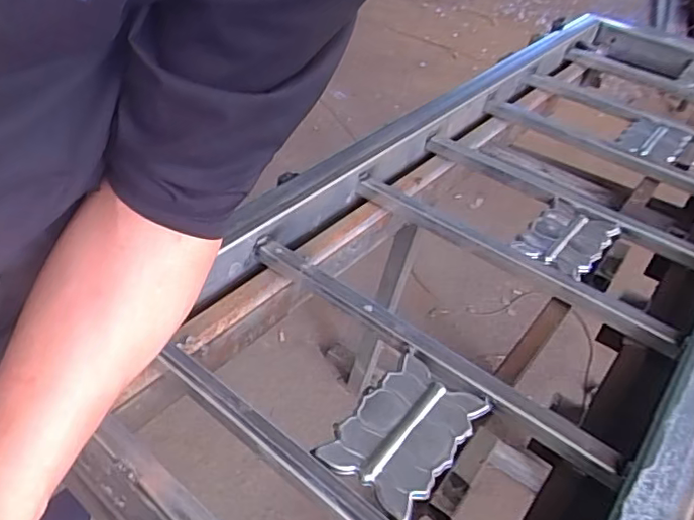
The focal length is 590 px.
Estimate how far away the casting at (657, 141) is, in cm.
83.4
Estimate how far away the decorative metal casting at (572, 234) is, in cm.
65.0
